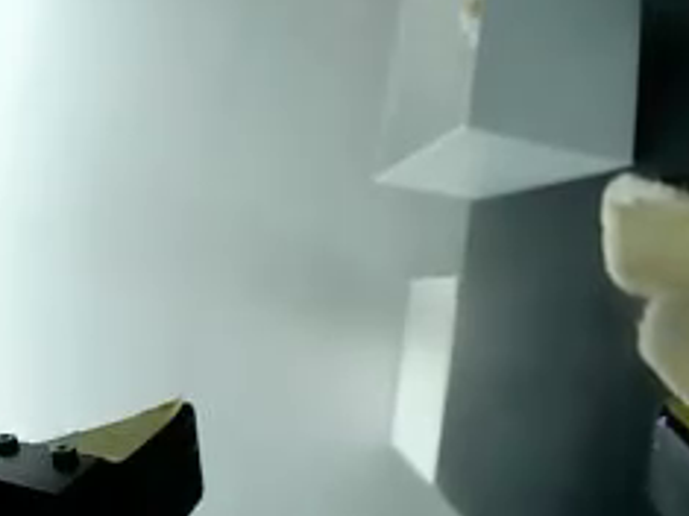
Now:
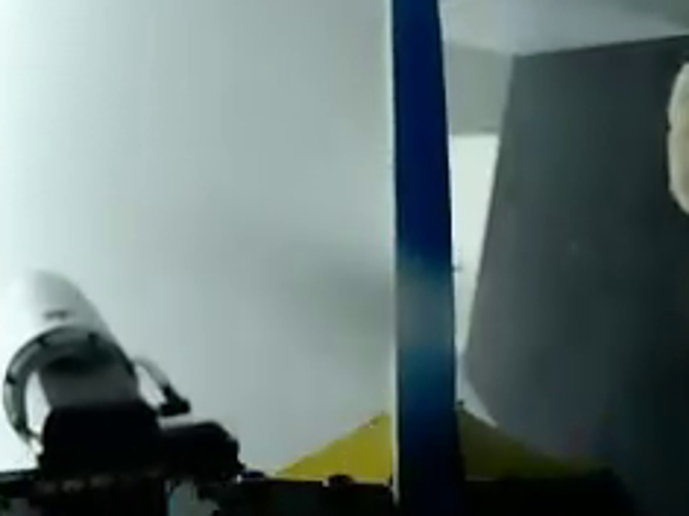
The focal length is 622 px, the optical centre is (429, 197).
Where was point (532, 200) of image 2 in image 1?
[492, 325]
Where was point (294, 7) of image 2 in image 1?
[261, 157]
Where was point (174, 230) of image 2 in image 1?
[142, 366]
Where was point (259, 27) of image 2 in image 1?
[227, 176]
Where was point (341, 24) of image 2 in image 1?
[304, 176]
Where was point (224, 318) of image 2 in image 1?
hidden
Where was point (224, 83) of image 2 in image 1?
[193, 228]
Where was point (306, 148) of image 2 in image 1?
[270, 293]
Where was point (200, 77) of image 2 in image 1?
[170, 221]
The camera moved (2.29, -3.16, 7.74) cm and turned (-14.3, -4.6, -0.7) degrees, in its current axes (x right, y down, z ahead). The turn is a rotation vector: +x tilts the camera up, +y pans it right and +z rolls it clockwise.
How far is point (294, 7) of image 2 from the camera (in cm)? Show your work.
Same point in image 1: (261, 157)
Lens distortion: too large to triangulate
Estimated depth ≈ 151.9 cm
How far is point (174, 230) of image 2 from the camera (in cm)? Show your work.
Same point in image 1: (142, 366)
Lens distortion: too large to triangulate
Estimated depth ≈ 152.5 cm
